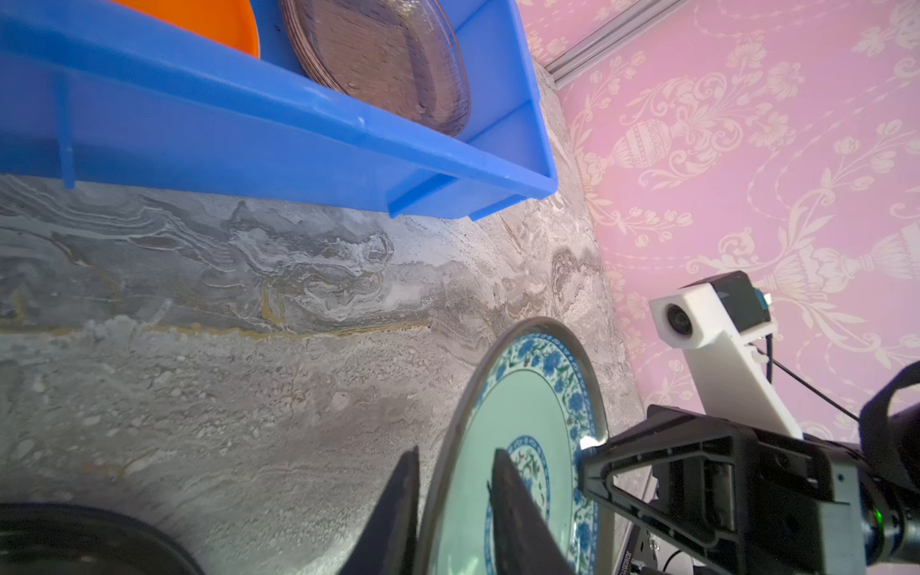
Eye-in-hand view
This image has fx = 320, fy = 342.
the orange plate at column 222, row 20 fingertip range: 22 centimeters
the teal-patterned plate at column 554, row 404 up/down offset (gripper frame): down by 4 centimeters
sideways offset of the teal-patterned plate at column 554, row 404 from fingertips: right by 5 centimeters
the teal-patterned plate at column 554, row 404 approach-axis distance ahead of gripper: 6 centimeters
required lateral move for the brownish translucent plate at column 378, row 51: left
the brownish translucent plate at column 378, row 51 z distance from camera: 25 centimeters
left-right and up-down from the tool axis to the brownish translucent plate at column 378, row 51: left by 6 centimeters / up by 13 centimeters
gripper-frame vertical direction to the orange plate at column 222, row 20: up
